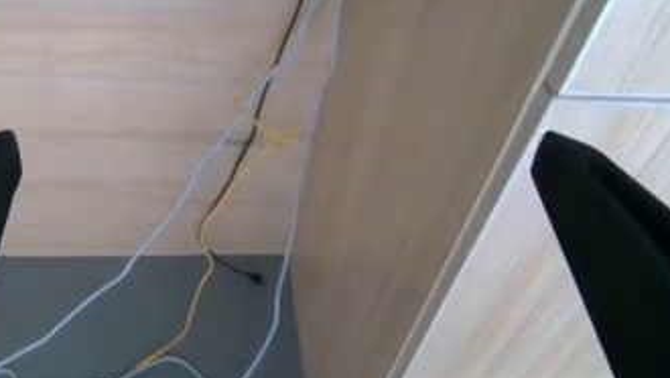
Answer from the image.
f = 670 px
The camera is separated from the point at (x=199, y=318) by 124.6 cm.
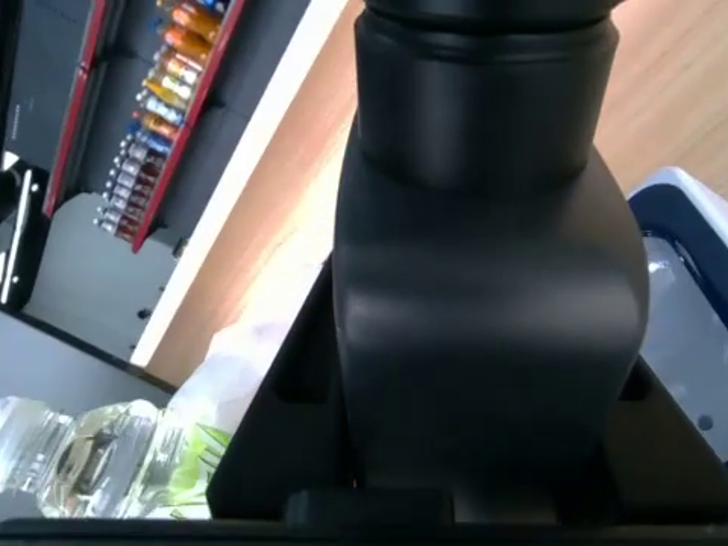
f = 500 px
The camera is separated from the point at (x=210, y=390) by 33.5 cm.
